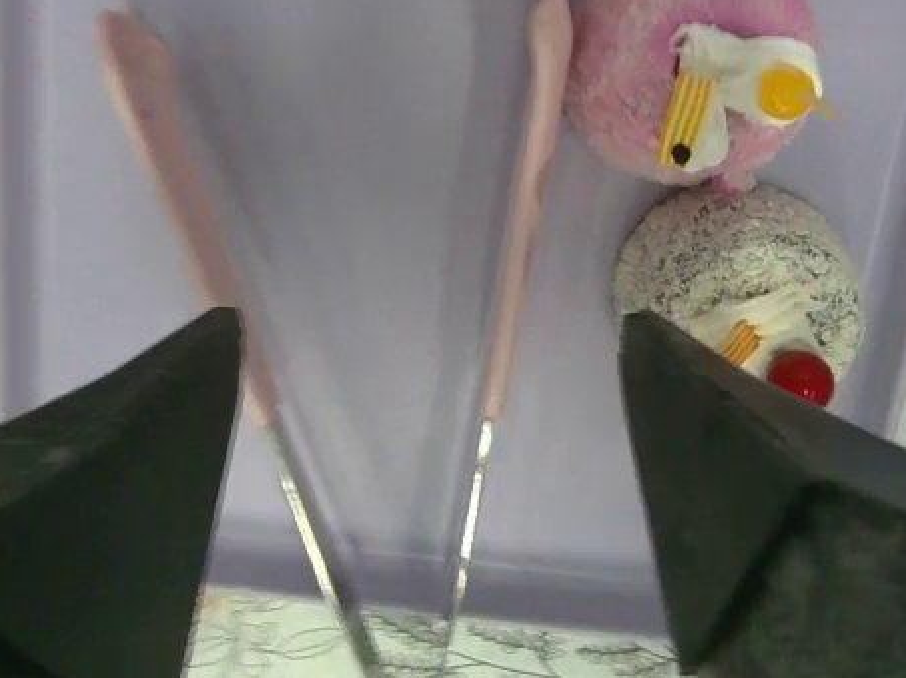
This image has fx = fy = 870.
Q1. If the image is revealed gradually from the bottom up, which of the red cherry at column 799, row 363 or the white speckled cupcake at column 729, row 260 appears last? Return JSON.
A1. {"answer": "the white speckled cupcake"}

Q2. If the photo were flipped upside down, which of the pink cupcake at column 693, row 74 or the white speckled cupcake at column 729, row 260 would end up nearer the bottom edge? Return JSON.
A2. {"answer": "the pink cupcake"}

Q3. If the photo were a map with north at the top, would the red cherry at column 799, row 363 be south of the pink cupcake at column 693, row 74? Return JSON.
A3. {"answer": "yes"}

